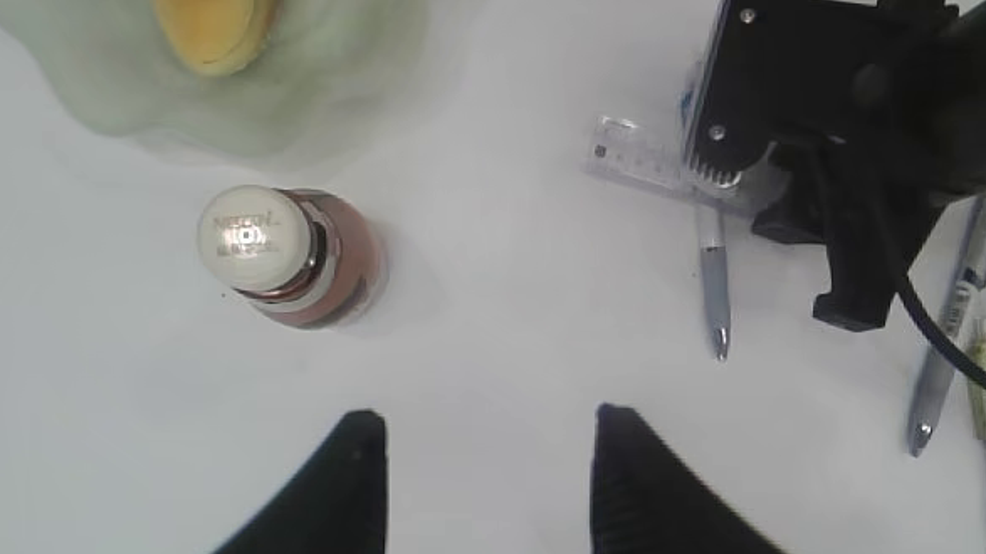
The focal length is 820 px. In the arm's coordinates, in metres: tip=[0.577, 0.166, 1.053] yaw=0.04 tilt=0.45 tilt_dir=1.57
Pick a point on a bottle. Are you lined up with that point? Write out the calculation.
Bottle: pixel (298, 261)
Going straight down, the gripper lands at: (469, 360)
Error right in the picture ≈ -0.054 m
Error up in the picture ≈ 0.039 m
Picture right, in the arm's axes = (cos(yaw), sin(yaw)) = (cos(0.04), sin(0.04)) = (0.999, 0.040)
Picture up, in the arm's axes = (-sin(yaw), cos(yaw)) = (-0.040, 0.999)
Move = error right × picture right + error up × picture up = -0.054 × (0.999, 0.040) + 0.039 × (-0.040, 0.999) = (-0.056, 0.037) m
Target = tip + move = (0.577, 0.166) + (-0.056, 0.037) = (0.521, 0.203) m
Length of the move = √((-0.056)² + 0.037²) = 0.067 m
Lined up (within 0.02 m)? 0.067 ≥ 0.02, so no
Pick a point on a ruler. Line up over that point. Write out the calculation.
Ruler: pixel (640, 158)
Going straight down, the gripper lands at: (469, 360)
Error right in the picture ≈ 0.086 m
Error up in the picture ≈ 0.103 m
Picture right, in the arm's axes = (cos(yaw), sin(yaw)) = (cos(0.04), sin(0.04)) = (0.999, 0.040)
Picture up, in the arm's axes = (-sin(yaw), cos(yaw)) = (-0.040, 0.999)
Move = error right × picture right + error up × picture up = 0.086 × (0.999, 0.040) + 0.103 × (-0.040, 0.999) = (0.082, 0.106) m
Target = tip + move = (0.577, 0.166) + (0.082, 0.106) = (0.659, 0.272) m
Length of the move = √(0.082² + 0.106²) = 0.134 m
Lined up before moving (within 0.02 m)? 0.134 ≥ 0.02, so no
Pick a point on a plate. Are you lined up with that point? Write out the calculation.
Plate: pixel (86, 78)
Going straight down, the gripper lands at: (469, 360)
Error right in the picture ≈ -0.174 m
Error up in the picture ≈ 0.128 m
Picture right, in the arm's axes = (cos(yaw), sin(yaw)) = (cos(0.04), sin(0.04)) = (0.999, 0.040)
Picture up, in the arm's axes = (-sin(yaw), cos(yaw)) = (-0.040, 0.999)
Move = error right × picture right + error up × picture up = -0.174 × (0.999, 0.040) + 0.128 × (-0.040, 0.999) = (-0.179, 0.121) m
Target = tip + move = (0.577, 0.166) + (-0.179, 0.121) = (0.398, 0.287) m
Length of the move = √((-0.179)² + 0.121²) = 0.216 m
Lined up (within 0.02 m)? 0.216 ≥ 0.02, so no
